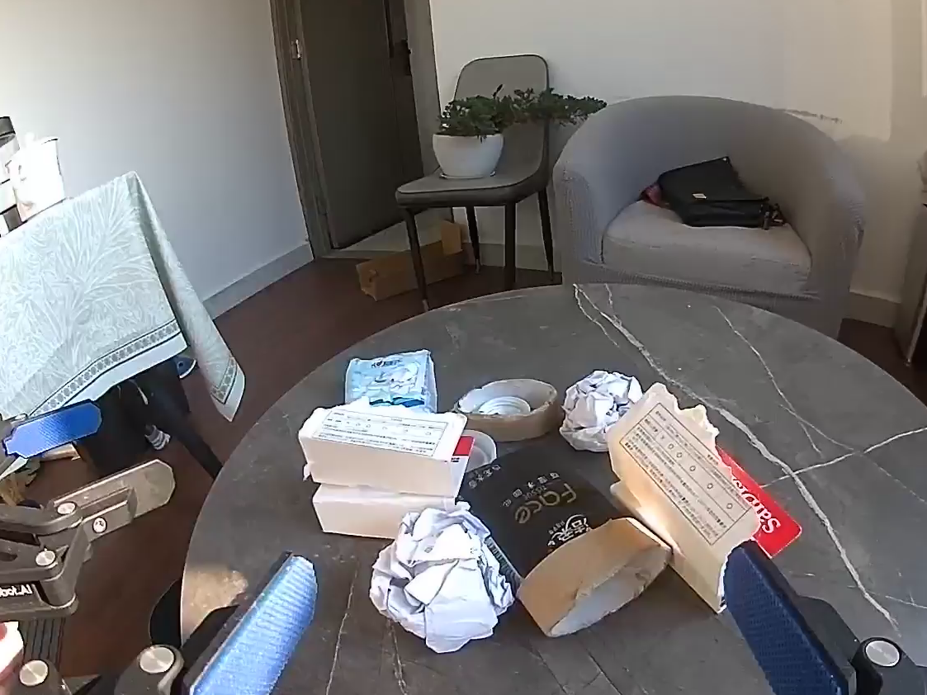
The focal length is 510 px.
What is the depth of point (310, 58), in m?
1.855
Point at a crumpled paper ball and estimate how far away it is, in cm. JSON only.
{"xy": [442, 578], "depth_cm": 18.0}
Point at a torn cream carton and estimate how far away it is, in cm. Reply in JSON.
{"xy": [686, 483], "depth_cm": 17.1}
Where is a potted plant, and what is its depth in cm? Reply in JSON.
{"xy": [471, 136], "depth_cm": 131.2}
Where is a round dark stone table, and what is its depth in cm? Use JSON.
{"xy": [810, 375], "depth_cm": 32.3}
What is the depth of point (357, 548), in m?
0.234
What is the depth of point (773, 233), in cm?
107.4
